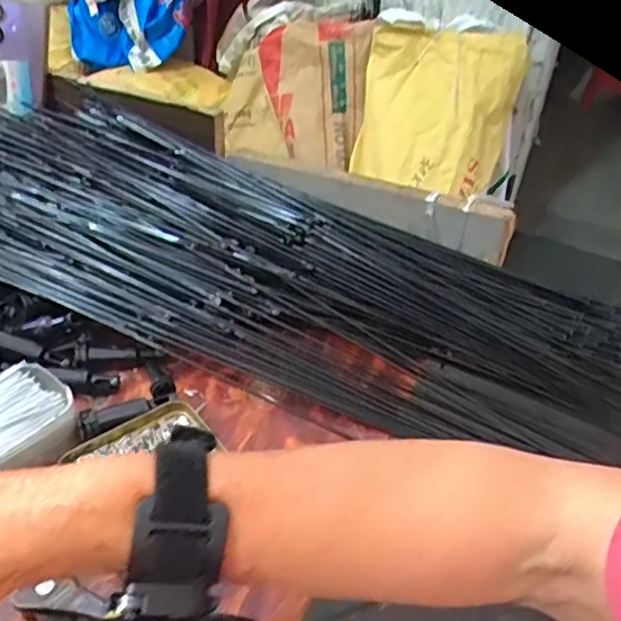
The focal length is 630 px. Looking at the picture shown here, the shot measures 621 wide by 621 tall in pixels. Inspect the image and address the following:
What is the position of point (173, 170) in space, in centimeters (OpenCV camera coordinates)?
(-12.1, -12.4, 55.9)

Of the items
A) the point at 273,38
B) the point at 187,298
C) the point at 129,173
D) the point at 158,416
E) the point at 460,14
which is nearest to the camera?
the point at 158,416

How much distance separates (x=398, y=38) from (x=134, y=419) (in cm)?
118.2

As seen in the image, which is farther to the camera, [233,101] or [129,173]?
[233,101]

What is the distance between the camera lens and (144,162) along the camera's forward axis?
21.96 inches

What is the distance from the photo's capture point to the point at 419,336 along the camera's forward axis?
1.626 feet

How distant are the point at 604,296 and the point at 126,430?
167.2cm

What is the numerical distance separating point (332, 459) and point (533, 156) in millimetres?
1285

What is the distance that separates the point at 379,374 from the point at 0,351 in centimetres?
27.9

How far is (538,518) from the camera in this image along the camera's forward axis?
0.247 m

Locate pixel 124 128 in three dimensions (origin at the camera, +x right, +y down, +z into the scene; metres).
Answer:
(-0.171, -0.167, 0.582)

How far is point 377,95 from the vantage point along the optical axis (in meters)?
1.443

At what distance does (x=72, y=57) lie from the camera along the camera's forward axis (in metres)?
1.731

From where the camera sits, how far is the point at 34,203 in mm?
531

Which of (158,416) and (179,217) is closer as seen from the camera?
(158,416)

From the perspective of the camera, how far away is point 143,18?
5.468 feet

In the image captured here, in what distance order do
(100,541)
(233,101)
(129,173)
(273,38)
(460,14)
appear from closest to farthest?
(100,541) < (129,173) < (460,14) < (273,38) < (233,101)

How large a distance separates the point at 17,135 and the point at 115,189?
0.115 metres

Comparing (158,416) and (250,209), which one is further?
(250,209)

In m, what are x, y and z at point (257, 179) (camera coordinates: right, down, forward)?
(-0.047, -0.116, 0.562)

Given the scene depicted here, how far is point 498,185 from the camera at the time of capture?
141.4cm

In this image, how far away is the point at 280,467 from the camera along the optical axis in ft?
0.856

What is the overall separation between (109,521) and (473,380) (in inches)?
12.70
